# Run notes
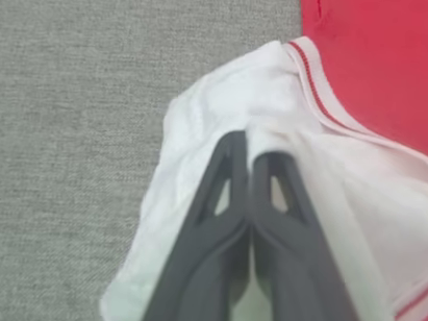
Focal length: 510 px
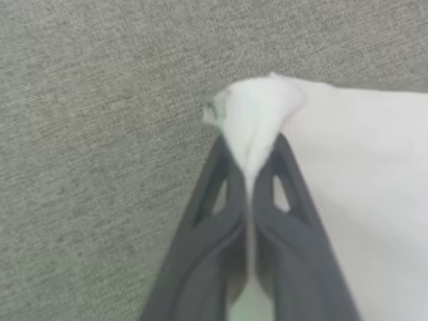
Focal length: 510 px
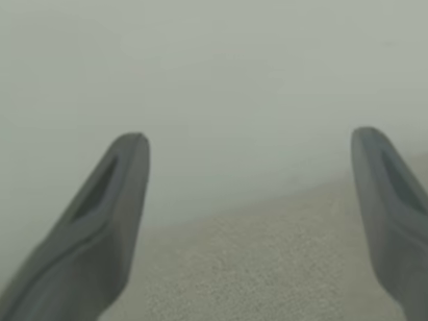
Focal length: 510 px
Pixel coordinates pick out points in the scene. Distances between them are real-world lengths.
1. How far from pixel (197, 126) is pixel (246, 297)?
27.2 centimeters
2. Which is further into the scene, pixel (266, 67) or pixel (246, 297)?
pixel (266, 67)
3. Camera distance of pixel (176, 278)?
36.0 centimeters
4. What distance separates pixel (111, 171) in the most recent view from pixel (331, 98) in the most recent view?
56.7 centimeters
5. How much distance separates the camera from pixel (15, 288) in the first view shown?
16.9 centimeters
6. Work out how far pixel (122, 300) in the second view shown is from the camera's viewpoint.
16.1 centimeters
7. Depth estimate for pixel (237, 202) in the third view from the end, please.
8.2 centimeters
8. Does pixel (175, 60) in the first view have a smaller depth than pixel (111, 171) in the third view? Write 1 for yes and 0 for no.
0
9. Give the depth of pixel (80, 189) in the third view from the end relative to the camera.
18.2 centimeters
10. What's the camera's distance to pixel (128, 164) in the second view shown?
16.9 centimeters
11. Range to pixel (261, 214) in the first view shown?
7.9 centimeters
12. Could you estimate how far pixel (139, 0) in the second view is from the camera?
18.2 centimeters
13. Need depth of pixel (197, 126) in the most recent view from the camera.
57.2 centimeters
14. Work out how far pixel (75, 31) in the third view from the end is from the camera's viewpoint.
21.4 centimeters
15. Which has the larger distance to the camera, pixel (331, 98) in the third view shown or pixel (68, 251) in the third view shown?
pixel (331, 98) in the third view shown
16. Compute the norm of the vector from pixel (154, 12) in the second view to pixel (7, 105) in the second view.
5.8 centimeters
